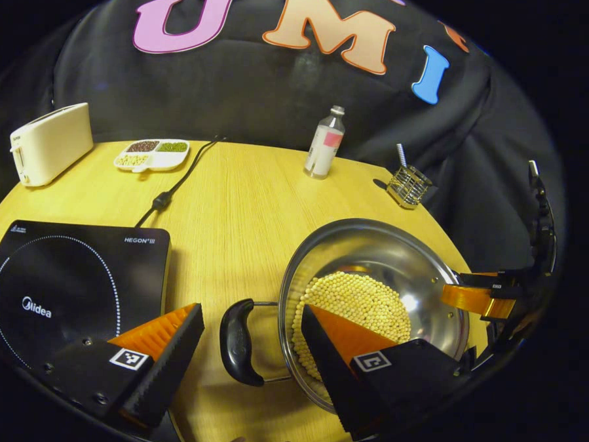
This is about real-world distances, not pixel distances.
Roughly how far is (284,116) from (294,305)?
0.514m

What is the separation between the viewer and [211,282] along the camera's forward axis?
8.12 inches

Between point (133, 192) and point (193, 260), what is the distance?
0.190 m

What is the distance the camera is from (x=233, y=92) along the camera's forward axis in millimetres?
419

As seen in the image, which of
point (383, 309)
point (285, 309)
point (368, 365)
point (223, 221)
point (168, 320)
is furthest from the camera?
point (223, 221)

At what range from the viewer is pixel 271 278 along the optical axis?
0.772ft

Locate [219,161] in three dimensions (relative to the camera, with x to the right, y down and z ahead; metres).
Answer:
(-0.156, -0.146, 0.413)

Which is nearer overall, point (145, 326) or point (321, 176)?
point (145, 326)

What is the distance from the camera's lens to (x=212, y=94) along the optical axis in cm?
41.0

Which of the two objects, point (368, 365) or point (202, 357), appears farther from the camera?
point (202, 357)

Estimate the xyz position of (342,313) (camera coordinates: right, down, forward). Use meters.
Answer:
(0.058, 0.115, 0.209)

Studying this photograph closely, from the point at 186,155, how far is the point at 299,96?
334 millimetres

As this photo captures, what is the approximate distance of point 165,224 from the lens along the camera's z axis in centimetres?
24.4

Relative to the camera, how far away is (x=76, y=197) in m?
0.213

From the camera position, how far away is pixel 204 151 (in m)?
0.435

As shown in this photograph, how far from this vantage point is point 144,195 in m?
0.273

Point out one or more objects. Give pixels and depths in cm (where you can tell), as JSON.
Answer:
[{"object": "cooktop", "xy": [78, 277]}, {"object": "pot", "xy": [392, 258], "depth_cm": 26.5}]

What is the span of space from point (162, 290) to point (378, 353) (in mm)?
162
